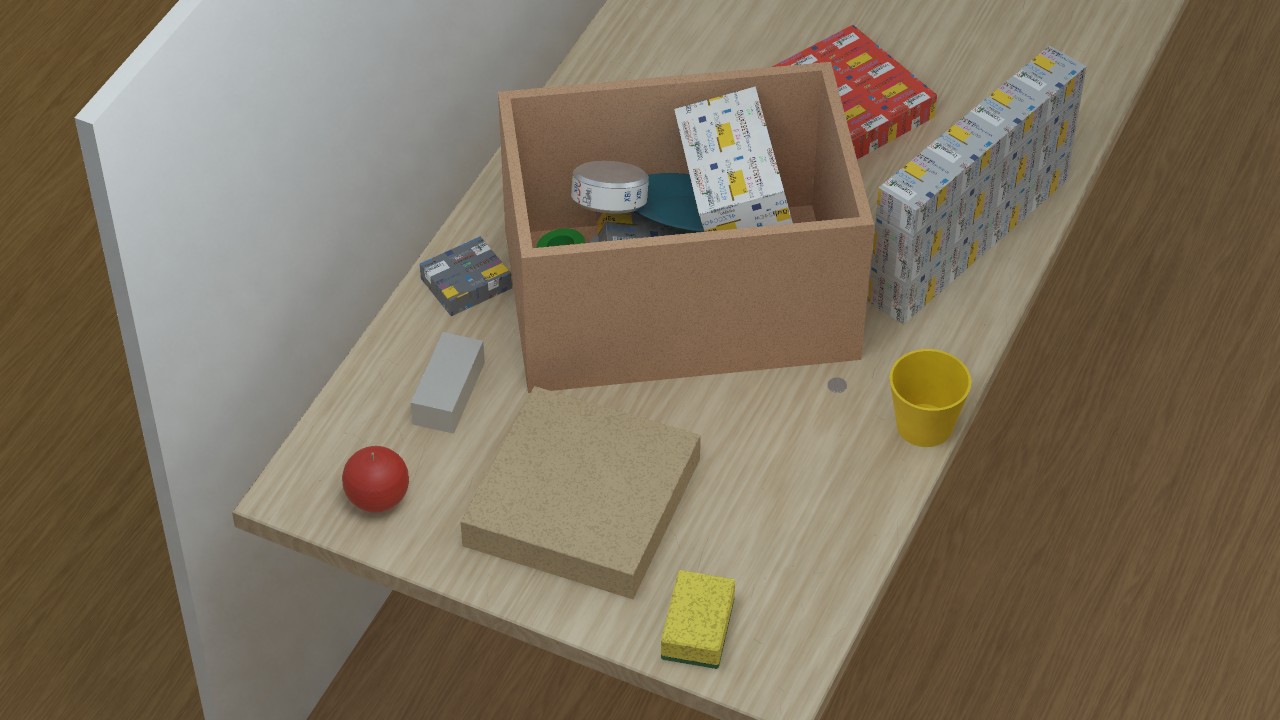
The spot at pixel (1272,414) is at a depth of 3.85 m.
As the crow flies, the can at (609,186) to the sponge at (698,619) is 0.50 m.
Looking through the camera, the can at (609,186) is about 2.94 m away.
Relative to the camera, the box at (465,276) sits at a depth of 3.08 m.
In terms of distance to the camera, between the spot at pixel (519,193) and the spot at pixel (1223,509) the larger belongs to the spot at pixel (1223,509).
How much farther the spot at pixel (560,49) is than the spot at pixel (743,355) from the camera: 0.55 m.
From where the picture was taken, the spot at pixel (466,624) is about 3.61 m away.
